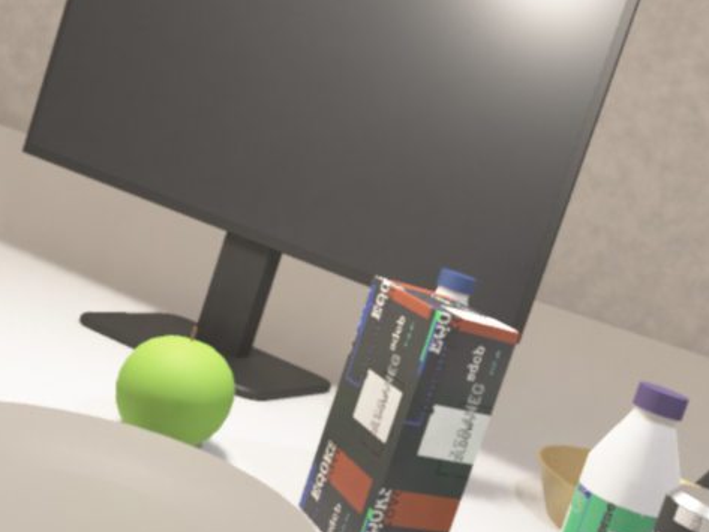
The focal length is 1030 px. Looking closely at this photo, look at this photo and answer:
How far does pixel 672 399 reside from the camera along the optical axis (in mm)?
572

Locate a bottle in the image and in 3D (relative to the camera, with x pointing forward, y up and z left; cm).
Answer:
[607, 529], at (56.9, -14.9, -14.3)

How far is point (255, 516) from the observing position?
2.034 ft

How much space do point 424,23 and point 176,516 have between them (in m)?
0.539

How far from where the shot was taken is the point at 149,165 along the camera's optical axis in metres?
1.090

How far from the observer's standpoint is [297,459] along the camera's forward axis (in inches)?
31.89

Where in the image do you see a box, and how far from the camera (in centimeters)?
(405, 427), 61.6 centimeters

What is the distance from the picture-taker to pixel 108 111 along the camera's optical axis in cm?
111.7

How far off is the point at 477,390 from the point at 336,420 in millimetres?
106

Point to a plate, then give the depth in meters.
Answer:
(63, 508), 0.575 meters

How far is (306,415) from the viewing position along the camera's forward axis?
0.950 metres

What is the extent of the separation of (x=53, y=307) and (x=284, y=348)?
0.279 m

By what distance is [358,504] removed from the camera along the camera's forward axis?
2.088 feet

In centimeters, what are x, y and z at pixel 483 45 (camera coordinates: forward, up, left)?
(93.7, 20.0, -11.7)

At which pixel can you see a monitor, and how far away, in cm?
[339,110], 99.7 cm

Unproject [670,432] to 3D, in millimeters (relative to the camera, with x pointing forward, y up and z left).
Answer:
(577, -95, -181)

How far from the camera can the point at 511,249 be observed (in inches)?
35.98
